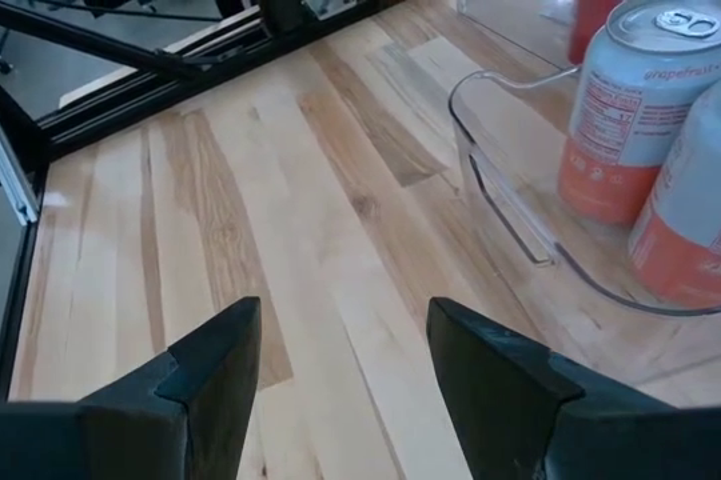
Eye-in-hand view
Could you tell me how far to the left or right the can located at (653,62) is from the fingers? Use centimeters. Return JSON. Positive means right.
Answer:
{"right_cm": 15.1}
How much up-down offset separates the can located at (653,62) from the TCP's approach line in the tool frame? Use centimeters. Return JSON. Positive means up.
Answer:
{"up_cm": 6.5}
What's the distance to the can located at (653,62) from the camera position? Use centimeters. Return JSON.
Answer:
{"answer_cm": 19.8}
